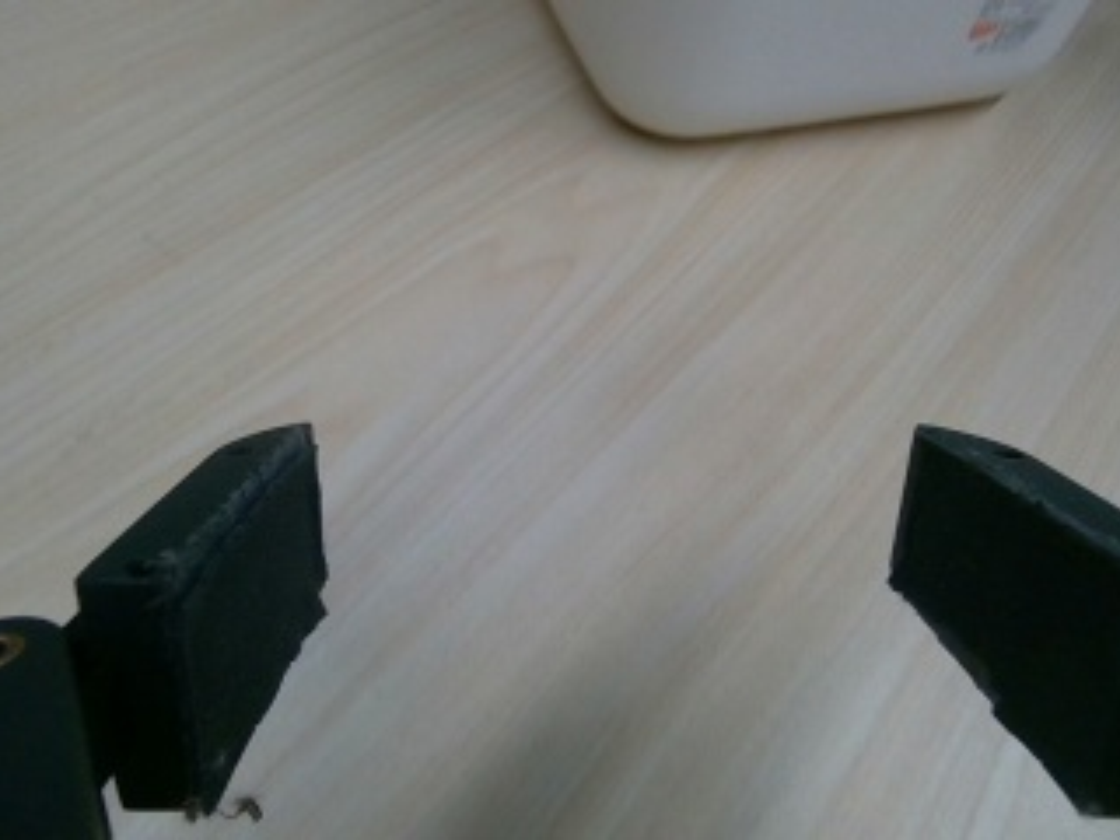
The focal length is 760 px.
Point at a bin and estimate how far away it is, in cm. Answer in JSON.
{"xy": [799, 61], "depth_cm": 22.8}
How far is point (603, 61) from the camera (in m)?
0.243
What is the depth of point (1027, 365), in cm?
20.9
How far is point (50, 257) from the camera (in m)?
0.222
